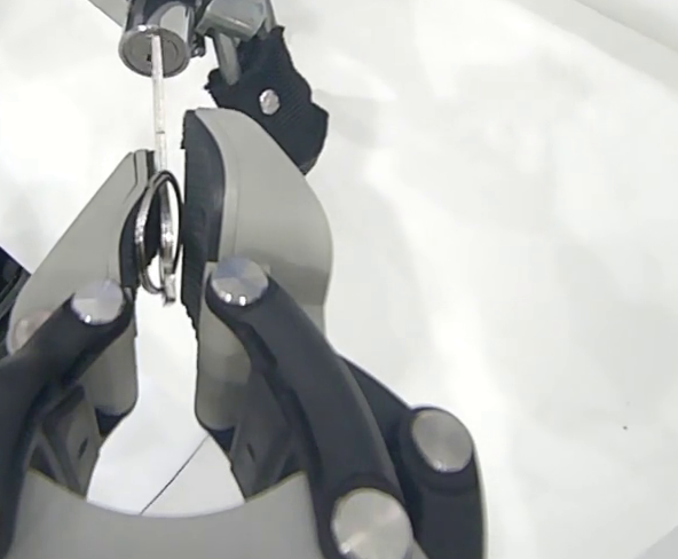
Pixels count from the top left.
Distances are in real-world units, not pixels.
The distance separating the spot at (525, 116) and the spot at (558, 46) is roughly 51 mm.
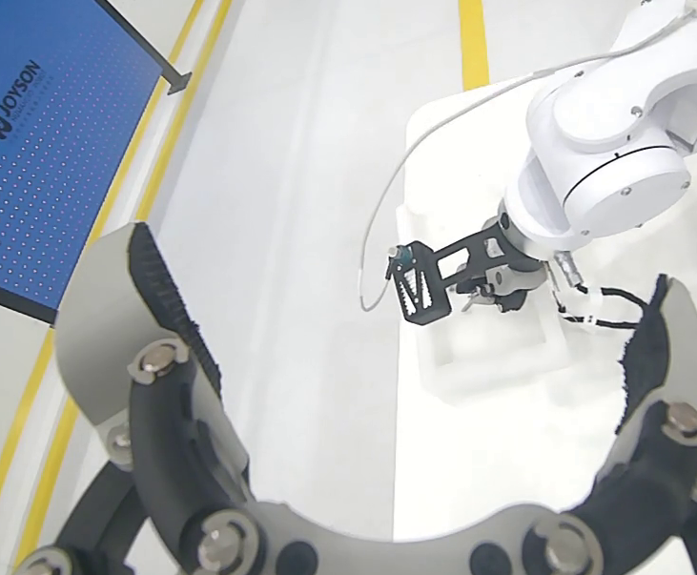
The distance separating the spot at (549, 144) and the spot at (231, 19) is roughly 3091 mm.
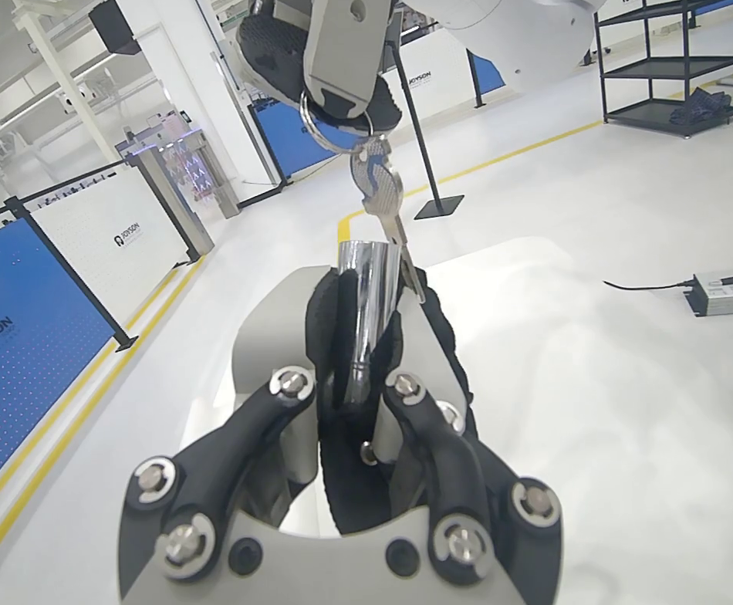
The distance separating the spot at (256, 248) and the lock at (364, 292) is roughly 3471 mm.
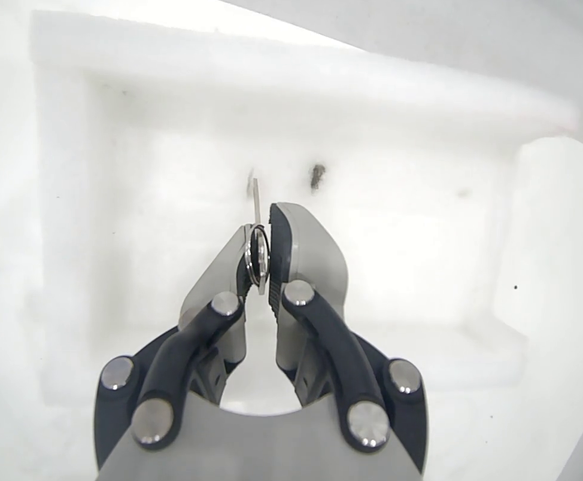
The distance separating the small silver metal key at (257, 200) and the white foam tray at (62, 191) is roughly 107 mm.
